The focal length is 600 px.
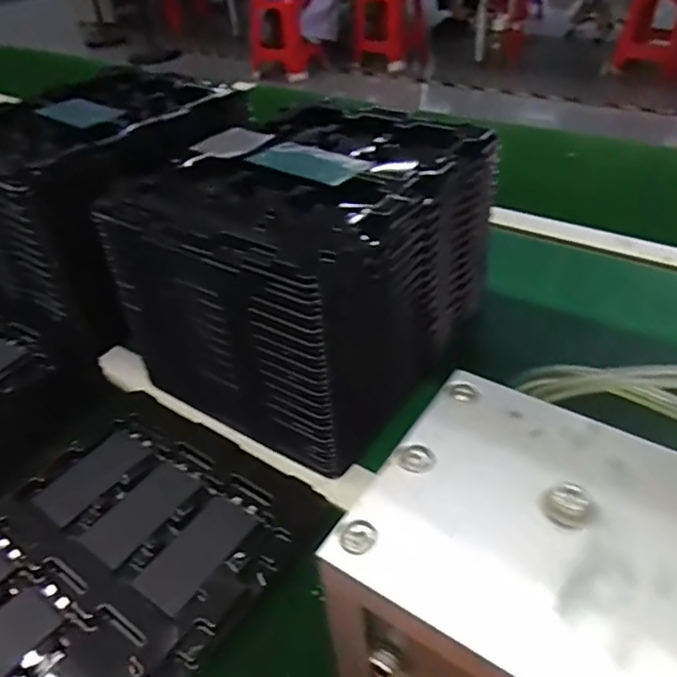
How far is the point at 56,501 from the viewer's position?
0.44 meters

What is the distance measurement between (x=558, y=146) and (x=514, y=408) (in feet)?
2.20

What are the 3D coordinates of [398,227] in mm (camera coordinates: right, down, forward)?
(44, -80, 432)

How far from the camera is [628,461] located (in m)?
0.16

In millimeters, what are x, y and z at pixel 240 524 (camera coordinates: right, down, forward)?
(-69, 131, 421)

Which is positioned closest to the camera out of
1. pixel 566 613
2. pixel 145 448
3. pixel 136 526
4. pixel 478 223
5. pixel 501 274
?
pixel 566 613

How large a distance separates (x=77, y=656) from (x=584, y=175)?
731 millimetres

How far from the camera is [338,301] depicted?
1.395 ft

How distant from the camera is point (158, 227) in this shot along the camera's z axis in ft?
1.41

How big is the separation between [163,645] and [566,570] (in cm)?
30.4

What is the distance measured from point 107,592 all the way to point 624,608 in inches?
13.86

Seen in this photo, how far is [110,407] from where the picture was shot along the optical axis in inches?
20.08

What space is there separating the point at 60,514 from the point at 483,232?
16.67 inches

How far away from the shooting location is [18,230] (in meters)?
0.53

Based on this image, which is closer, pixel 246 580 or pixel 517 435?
pixel 517 435

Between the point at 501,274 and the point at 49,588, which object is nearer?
the point at 49,588

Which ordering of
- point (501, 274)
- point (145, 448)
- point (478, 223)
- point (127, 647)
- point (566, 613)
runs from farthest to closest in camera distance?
point (501, 274) → point (478, 223) → point (145, 448) → point (127, 647) → point (566, 613)

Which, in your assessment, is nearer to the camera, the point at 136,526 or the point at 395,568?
the point at 395,568

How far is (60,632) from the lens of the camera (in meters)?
0.37

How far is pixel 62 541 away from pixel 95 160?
318mm

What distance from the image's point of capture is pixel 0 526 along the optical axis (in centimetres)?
43.4

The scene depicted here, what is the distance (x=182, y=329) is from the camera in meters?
0.49

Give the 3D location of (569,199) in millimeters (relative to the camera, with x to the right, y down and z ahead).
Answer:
(288, -174, 742)
